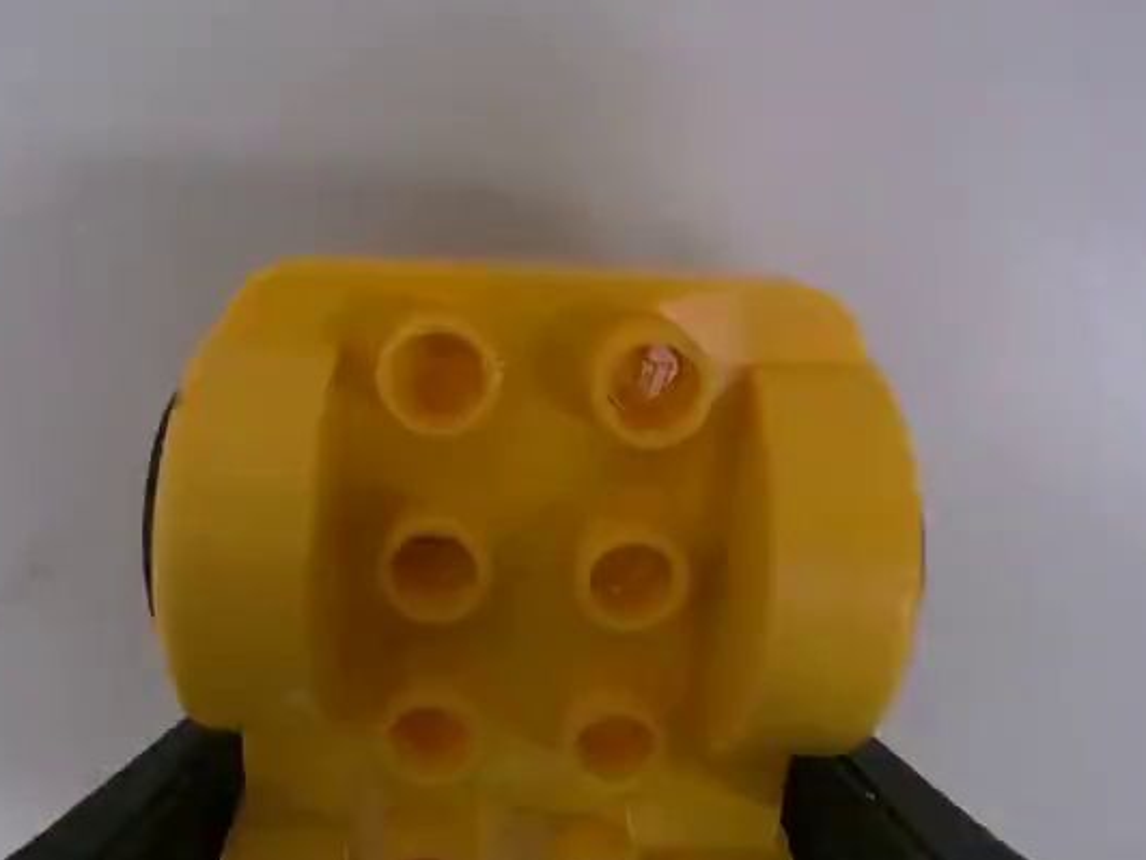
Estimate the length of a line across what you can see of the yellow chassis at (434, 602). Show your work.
Actual span ~ 5.6 cm
Edge pixels: (154, 602), (918, 602)
Span in the image = 918 - 154 = 764 px
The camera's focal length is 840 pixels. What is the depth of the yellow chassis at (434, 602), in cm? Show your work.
Distance from the camera = focal length * actual span / span in the image = 840 * 5.6 / 764 = 6.2 cm
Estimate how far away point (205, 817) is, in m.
0.065
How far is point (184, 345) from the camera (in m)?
0.096
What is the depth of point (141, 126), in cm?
8.8
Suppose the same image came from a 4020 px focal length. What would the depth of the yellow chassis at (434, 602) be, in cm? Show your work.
Distance from the camera = focal length * actual span / span in the image = 4020 * 5.6 / 764 = 29.5 cm
